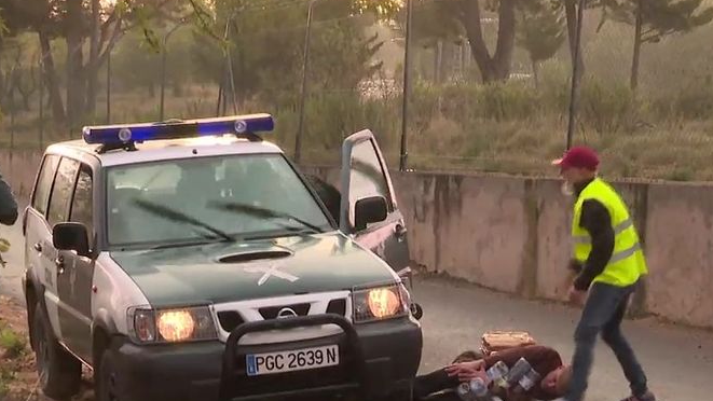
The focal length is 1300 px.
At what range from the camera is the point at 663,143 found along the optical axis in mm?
16041

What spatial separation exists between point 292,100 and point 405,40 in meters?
7.21

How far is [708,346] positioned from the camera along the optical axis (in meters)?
10.1

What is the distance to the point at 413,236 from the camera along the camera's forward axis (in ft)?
50.2

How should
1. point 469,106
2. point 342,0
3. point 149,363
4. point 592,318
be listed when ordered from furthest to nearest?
point 469,106 → point 342,0 → point 592,318 → point 149,363

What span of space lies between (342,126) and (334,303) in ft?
45.7

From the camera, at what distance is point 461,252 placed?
46.8 feet

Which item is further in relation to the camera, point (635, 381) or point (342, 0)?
point (342, 0)

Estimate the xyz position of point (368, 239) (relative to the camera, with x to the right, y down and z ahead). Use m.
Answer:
(0.08, 0.26, 8.62)

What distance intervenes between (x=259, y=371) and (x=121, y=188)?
6.03 ft

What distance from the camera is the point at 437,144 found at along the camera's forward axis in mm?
19818

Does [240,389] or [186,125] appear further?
[186,125]

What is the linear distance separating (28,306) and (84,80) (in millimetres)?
41024

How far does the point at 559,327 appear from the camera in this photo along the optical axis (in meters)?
11.2

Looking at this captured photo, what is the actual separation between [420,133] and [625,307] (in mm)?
11217

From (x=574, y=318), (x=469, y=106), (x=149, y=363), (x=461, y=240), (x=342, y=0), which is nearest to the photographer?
(x=149, y=363)

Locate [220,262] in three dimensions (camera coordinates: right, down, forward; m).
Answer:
(-0.73, 0.34, 7.01)

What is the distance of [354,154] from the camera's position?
29.9 ft

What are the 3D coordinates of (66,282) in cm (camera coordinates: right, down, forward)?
(-182, 52, 807)

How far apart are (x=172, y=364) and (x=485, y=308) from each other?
6.39 meters

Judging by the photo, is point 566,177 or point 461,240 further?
point 461,240

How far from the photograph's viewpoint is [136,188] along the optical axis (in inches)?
306

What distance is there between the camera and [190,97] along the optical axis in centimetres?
3071
